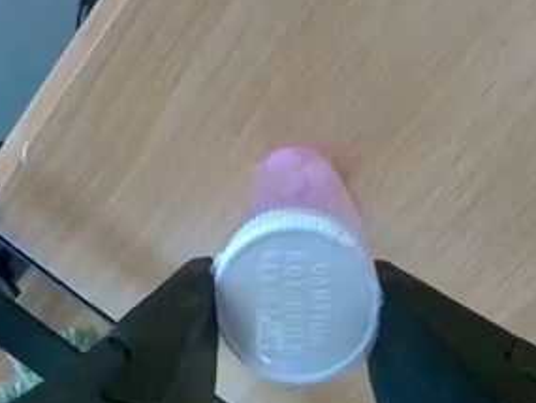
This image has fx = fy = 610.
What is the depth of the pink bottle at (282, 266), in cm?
9.1
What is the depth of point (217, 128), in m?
0.15
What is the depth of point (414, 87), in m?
0.14
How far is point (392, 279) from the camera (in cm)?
9.6
